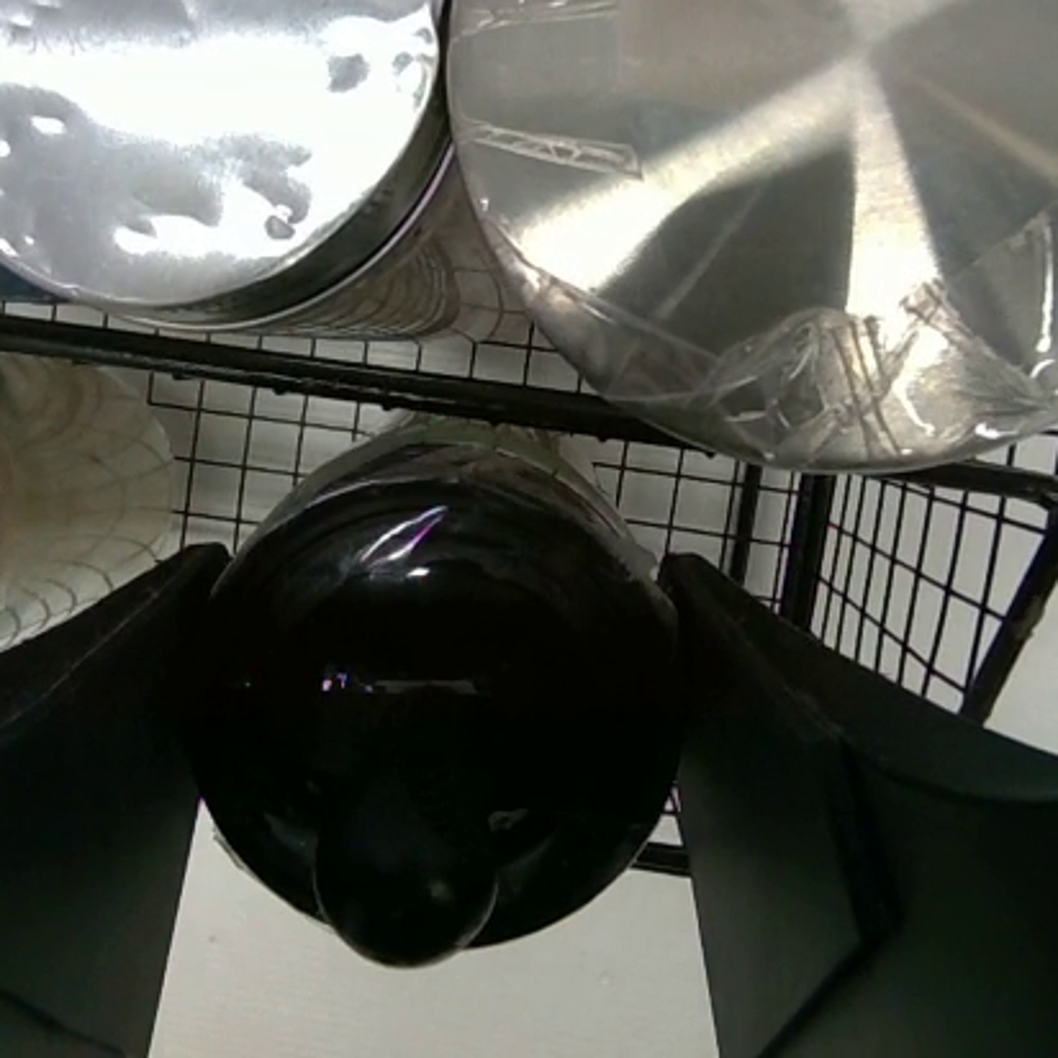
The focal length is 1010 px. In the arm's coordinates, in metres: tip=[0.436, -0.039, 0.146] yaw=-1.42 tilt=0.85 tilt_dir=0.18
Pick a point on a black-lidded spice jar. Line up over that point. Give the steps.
Black-lidded spice jar: pixel (435, 674)
Where the gripper would land: (444, 571)
Offset right in the image ≈ 0.001 m
Offset up in the image ≈ -0.004 m
Image right, in the arm's axes = (cos(yaw), sin(yaw)) = (cos(-1.42), sin(-1.42)) = (0.150, -0.989)
Image up, in the arm's axes = (-sin(yaw), cos(yaw)) = (0.989, 0.150)
Move = offset right * image right + offset up * image up = 0.001 * (0.150, -0.989) + (-0.004) * (0.989, 0.150) = (-0.004, -0.002) m
Goal = tip + move = (0.436, -0.039) + (-0.004, -0.002) = (0.432, -0.041) m
Distance to move = sqrt((-0.004)^2 + (-0.002)^2) = 0.004 m
Lined up to begin with (within 0.02 m)? 0.004 < 0.02, so yes
